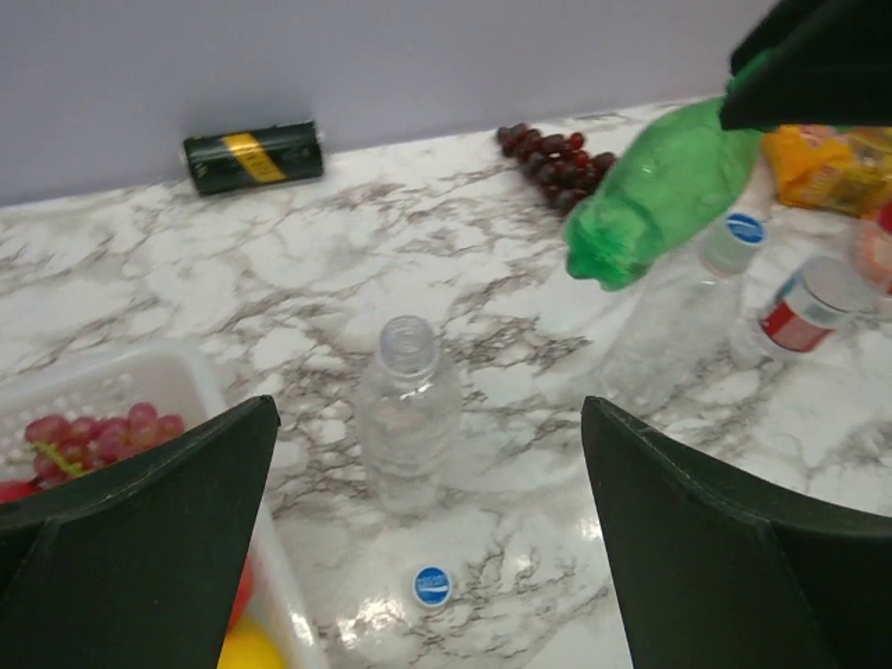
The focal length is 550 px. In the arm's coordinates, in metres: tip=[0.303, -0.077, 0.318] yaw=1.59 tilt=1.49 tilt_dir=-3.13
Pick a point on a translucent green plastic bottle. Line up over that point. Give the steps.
Translucent green plastic bottle: at (686, 167)
Where the gripper would land: (414, 607)
Error right in the picture: about 0.125 m
Error up in the picture: about 0.153 m
Picture right, in the arm's axes = (cos(yaw), sin(yaw)) = (cos(1.59), sin(1.59)) = (-0.019, 1.000)
Picture up, in the arm's axes = (-sin(yaw), cos(yaw)) = (-1.000, -0.019)
Move = error right * picture right + error up * picture up = 0.125 * (-0.019, 1.000) + 0.153 * (-1.000, -0.019) = (-0.155, 0.122) m
Target = tip + move = (0.303, -0.077) + (-0.155, 0.122) = (0.148, 0.045) m
Length of the move = sqrt((-0.155)^2 + 0.122^2) = 0.197 m
Lined up before the move (within 0.02 m)? 0.197 >= 0.02, so no
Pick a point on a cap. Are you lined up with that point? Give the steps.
Cap: at (735, 240)
Where the gripper would land: (414, 607)
Error right in the picture: about 0.180 m
Error up in the picture: about 0.162 m
Picture right, in the arm's axes = (cos(yaw), sin(yaw)) = (cos(1.59), sin(1.59)) = (-0.019, 1.000)
Picture up, in the arm's axes = (-sin(yaw), cos(yaw)) = (-1.000, -0.019)
Move = error right * picture right + error up * picture up = 0.180 * (-0.019, 1.000) + 0.162 * (-1.000, -0.019) = (-0.165, 0.177) m
Target = tip + move = (0.303, -0.077) + (-0.165, 0.177) = (0.138, 0.100) m
Length of the move = sqrt((-0.165)^2 + 0.177^2) = 0.242 m
Lined up (within 0.02 m)? 0.242 >= 0.02, so no
